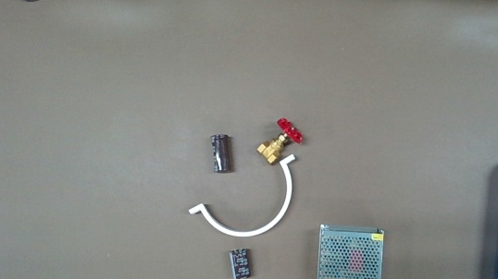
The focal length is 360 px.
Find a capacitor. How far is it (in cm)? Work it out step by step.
Pixel: (221, 141)
Edges: (220, 134), (222, 172)
Size in pixels = sqrt((222 - 220)^2 + (172 - 134)^2) = 38 px
Real size: about 6.4 cm
Depth = focal length * real size / size in pixels = 360 * 6.4 / 38 = 60.6 cm
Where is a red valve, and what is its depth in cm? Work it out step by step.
Pixel: (289, 130)
Edges: (278, 119), (301, 140)
Size in pixels = sqrt((301 - 278)^2 + (140 - 119)^2) = 31 px
Real size: about 5.0 cm
Depth = focal length * real size / size in pixels = 360 * 5.0 / 31 = 58.1 cm
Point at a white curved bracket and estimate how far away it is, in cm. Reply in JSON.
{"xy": [201, 209], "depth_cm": 59.7}
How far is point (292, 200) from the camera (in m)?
0.617
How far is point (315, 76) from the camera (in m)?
0.621
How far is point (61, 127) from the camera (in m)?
0.628
